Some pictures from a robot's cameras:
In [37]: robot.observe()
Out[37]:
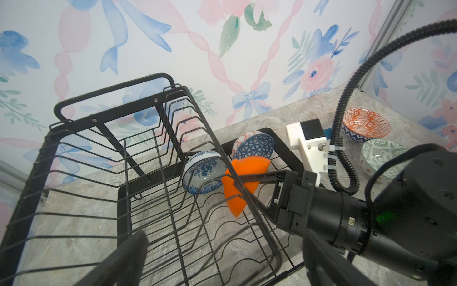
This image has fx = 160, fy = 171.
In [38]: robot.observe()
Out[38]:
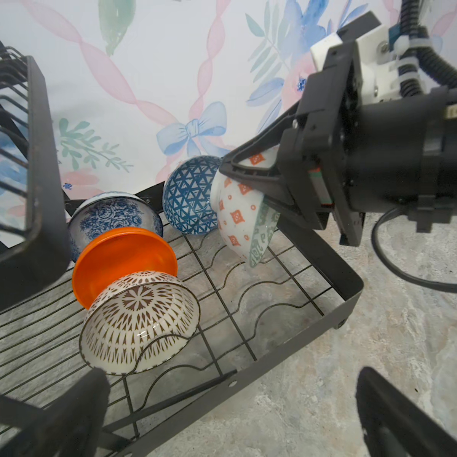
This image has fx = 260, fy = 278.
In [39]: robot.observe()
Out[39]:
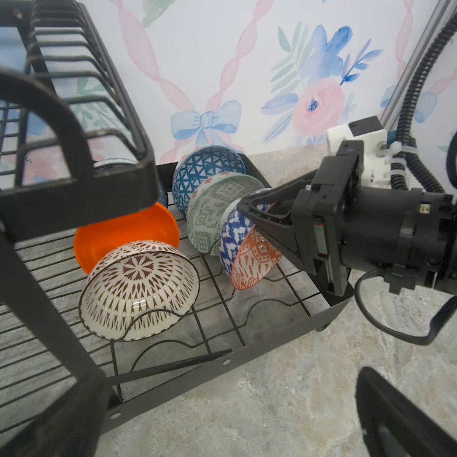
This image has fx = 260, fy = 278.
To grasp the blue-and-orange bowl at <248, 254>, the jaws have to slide right.
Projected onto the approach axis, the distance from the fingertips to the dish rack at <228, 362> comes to 0.103 m.
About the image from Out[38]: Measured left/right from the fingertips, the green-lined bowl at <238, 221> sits 0.007 m right.
